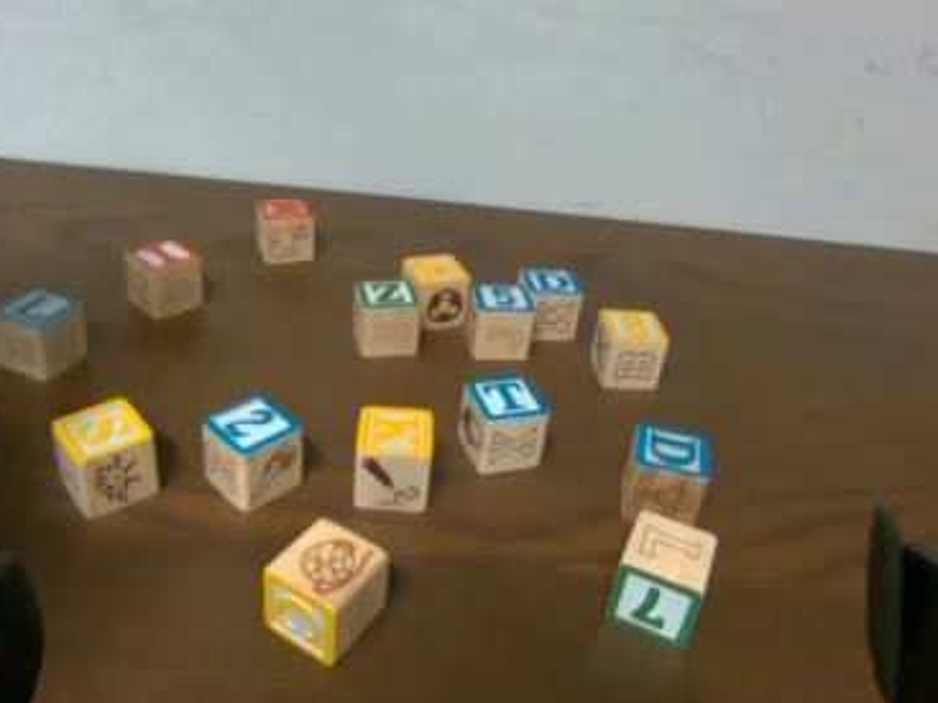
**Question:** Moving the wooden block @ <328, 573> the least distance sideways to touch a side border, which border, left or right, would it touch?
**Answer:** left

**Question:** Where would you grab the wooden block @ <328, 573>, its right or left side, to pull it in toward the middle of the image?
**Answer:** right

